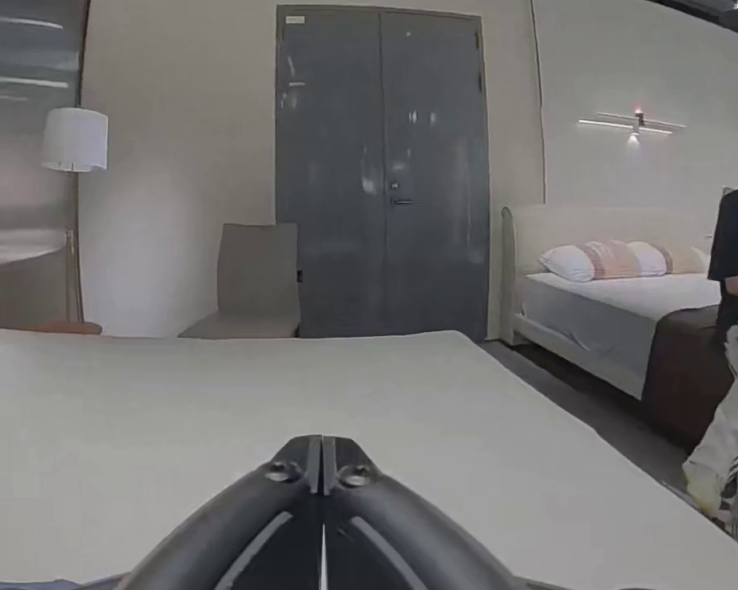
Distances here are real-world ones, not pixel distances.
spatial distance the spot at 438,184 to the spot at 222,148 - 1.44 m
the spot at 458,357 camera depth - 1.18 m
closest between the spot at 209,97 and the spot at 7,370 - the spot at 7,370
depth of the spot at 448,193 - 2.96 m
